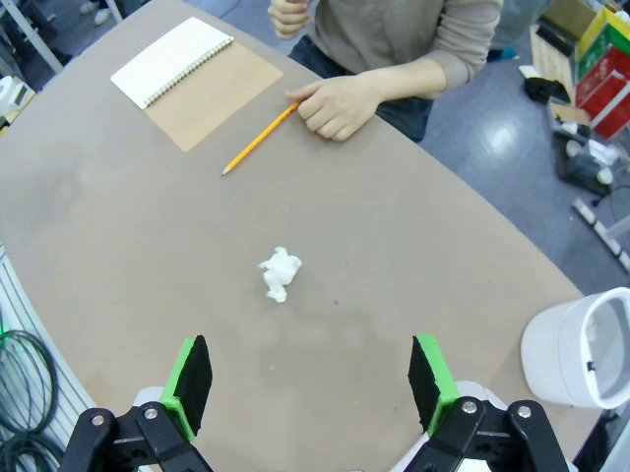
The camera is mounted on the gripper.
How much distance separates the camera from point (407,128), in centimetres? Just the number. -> 76.3
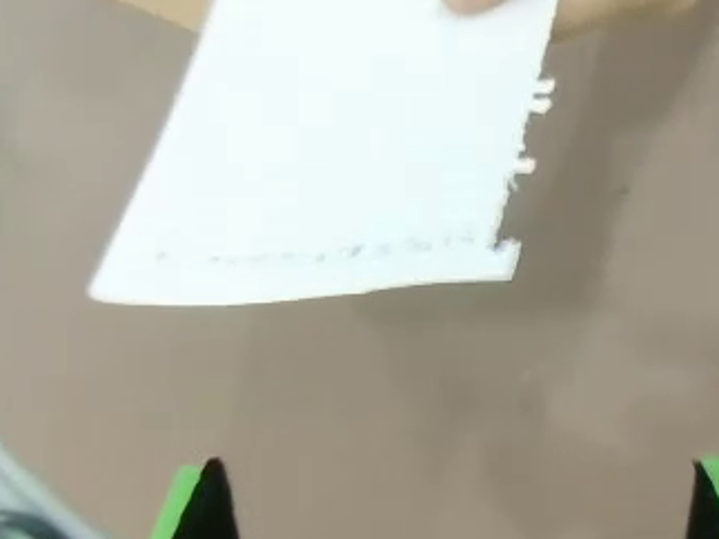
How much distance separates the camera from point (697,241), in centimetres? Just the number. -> 39.9
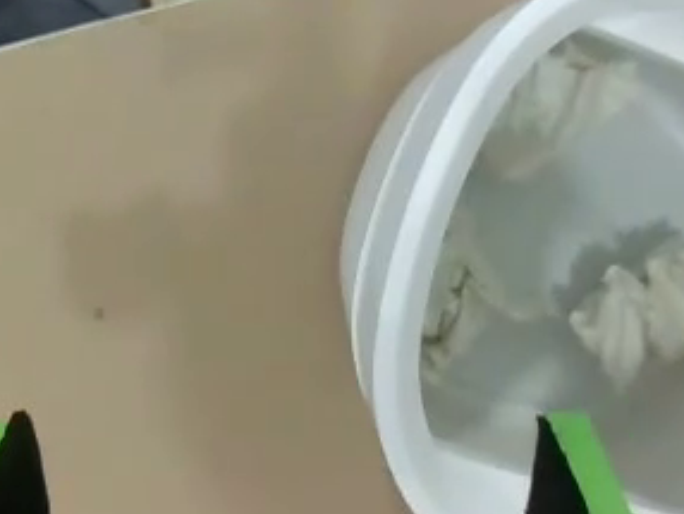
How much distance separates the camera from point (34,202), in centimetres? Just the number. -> 28.3
